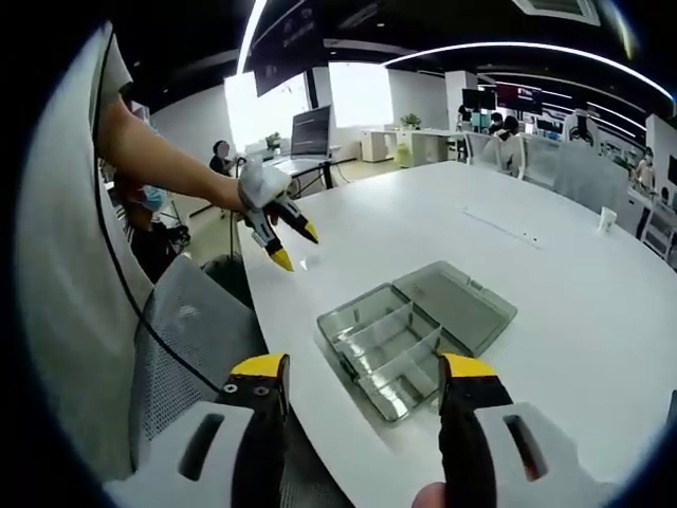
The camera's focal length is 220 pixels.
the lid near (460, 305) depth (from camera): 11.6 in
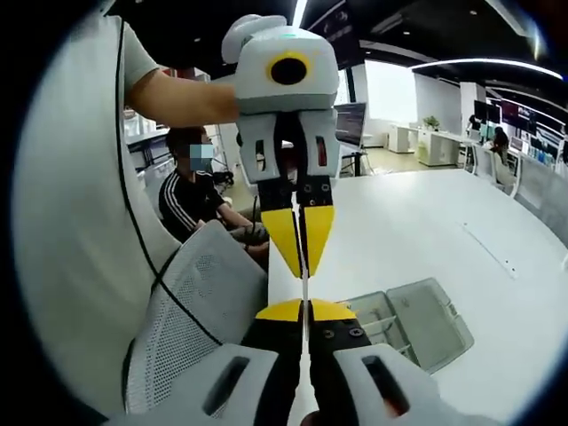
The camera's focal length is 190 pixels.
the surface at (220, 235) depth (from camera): 12.8 in
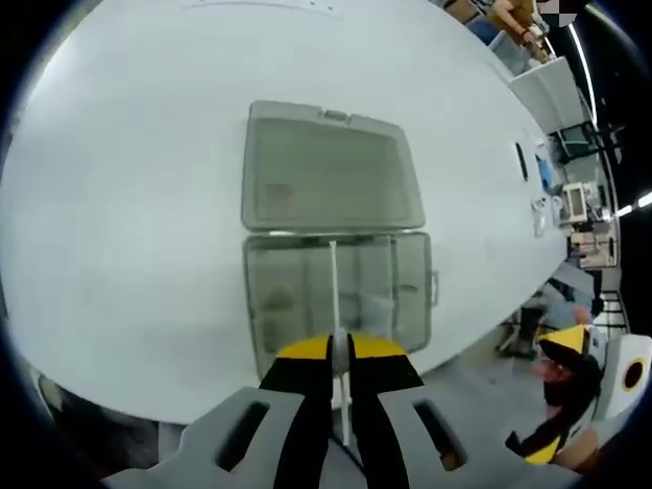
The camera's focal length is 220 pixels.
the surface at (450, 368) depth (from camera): 10.5 in
